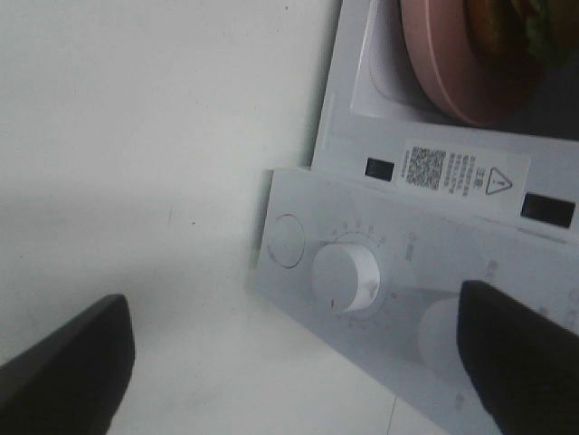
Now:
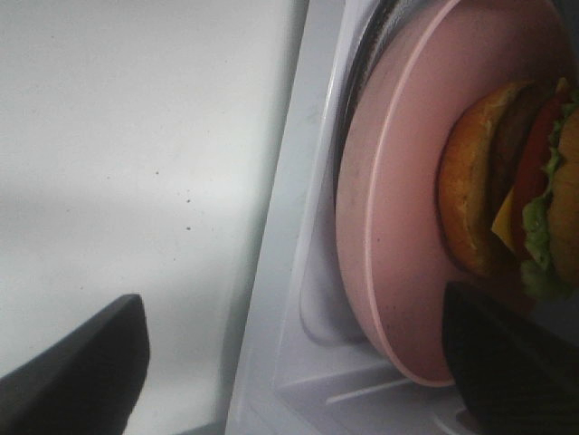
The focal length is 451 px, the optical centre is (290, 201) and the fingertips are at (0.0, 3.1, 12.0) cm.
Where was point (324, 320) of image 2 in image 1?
[389, 87]
